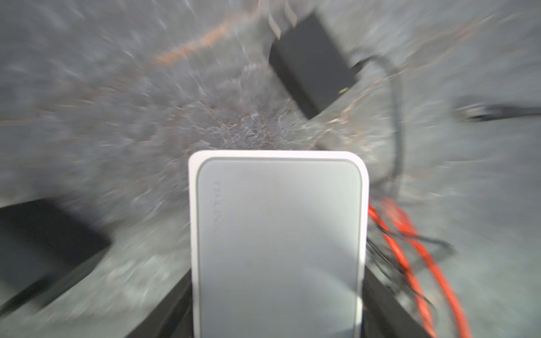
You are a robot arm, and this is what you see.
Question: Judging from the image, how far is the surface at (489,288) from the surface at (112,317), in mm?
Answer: 306 mm.

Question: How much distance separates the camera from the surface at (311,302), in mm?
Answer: 75 mm.

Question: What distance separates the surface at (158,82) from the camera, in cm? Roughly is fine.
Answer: 13 cm.

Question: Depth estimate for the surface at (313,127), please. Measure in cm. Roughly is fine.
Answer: 14 cm.

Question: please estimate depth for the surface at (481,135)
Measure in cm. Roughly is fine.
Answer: 16 cm.

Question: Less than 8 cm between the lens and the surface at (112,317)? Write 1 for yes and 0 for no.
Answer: 0

